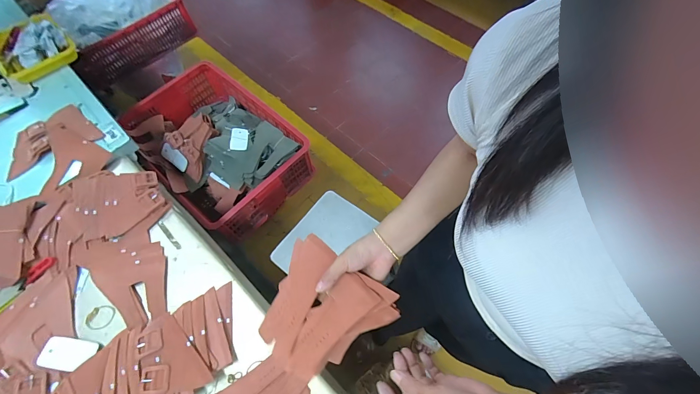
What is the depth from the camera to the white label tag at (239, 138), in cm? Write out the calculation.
Edges: (239, 128), (239, 151)
True size across the view ≈ 7.6 cm
Apparent size = 151 - 128 = 23 px
Focal length ≈ 310 px
Distance = focal length * true size / apparent size = 310 * 7.6 / 23 = 102.4 cm
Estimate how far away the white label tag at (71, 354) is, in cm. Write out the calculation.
Edges: (36, 364), (99, 345)
True size across the view ≈ 13.0 cm
Apparent size = sqrt((99 - 36)^2 + (364 - 345)^2) = 66 px
Distance = focal length * true size / apparent size = 310 * 13.0 / 66 = 61.1 cm
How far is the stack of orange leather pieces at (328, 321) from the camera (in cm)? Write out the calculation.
Edges: (359, 272), (287, 372)
True size across the view ≈ 18.2 cm
Apparent size = sqrt((359 - 287)^2 + (372 - 272)^2) = 123 px
Distance = focal length * true size / apparent size = 310 * 18.2 / 123 = 45.9 cm
